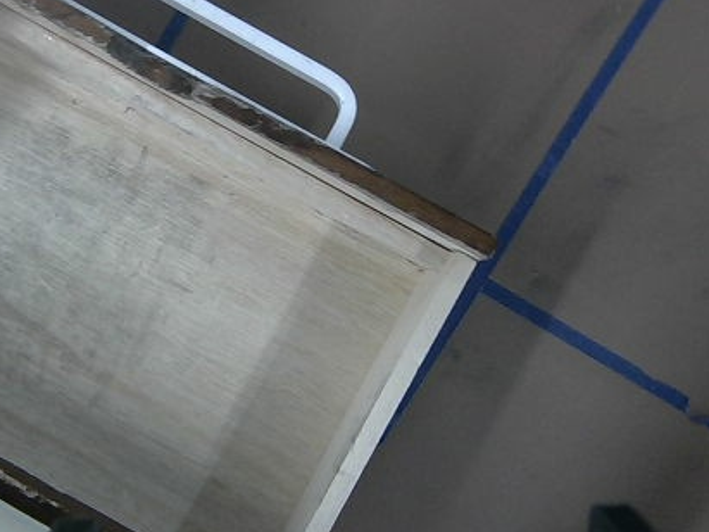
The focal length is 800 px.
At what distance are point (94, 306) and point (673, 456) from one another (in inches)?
14.74

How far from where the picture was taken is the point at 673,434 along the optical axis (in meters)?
0.53

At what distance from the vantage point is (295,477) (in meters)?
0.40

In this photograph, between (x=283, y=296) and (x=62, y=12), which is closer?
(x=62, y=12)

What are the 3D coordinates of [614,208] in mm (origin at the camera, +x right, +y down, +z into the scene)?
(162, -37, 513)

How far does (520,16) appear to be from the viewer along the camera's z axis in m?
0.50

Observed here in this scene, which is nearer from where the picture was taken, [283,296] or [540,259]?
[283,296]

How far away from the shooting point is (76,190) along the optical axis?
387 millimetres

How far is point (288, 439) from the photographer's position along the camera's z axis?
1.307 feet

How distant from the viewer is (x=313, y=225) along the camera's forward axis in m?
0.40

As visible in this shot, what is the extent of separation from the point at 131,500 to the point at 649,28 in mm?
407

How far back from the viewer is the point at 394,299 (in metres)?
0.40

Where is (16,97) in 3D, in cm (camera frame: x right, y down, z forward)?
(-16.9, -8.4, 38.3)

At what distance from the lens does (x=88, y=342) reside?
1.276 ft

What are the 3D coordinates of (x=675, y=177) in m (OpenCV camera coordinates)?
(0.199, -0.056, 0.512)

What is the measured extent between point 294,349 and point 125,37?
6.65 inches

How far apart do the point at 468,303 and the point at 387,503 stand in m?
0.14

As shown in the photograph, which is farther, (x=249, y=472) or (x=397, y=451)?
(x=397, y=451)

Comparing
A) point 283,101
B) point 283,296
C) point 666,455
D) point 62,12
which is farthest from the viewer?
point 666,455

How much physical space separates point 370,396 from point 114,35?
195 millimetres

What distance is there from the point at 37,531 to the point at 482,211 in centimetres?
32.1

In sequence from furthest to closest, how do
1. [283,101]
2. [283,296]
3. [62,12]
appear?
[283,101], [283,296], [62,12]

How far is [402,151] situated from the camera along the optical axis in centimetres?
50.5
